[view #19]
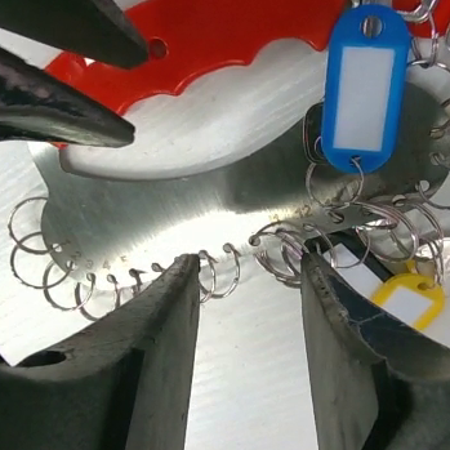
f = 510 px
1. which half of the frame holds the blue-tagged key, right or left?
right
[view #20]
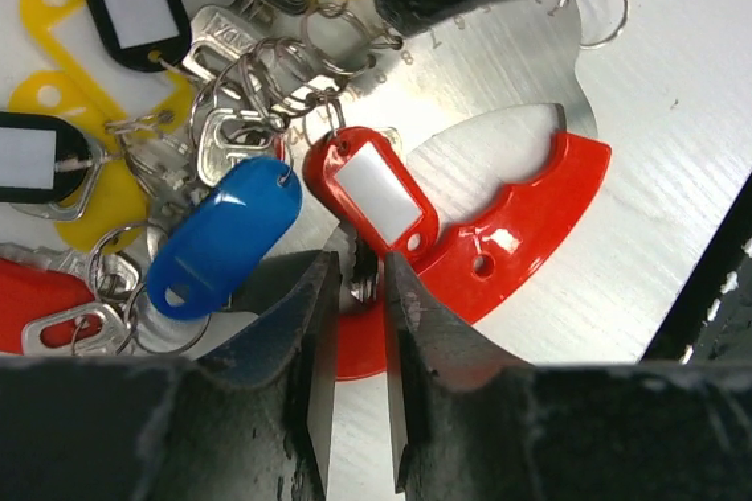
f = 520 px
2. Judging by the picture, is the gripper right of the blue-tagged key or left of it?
right
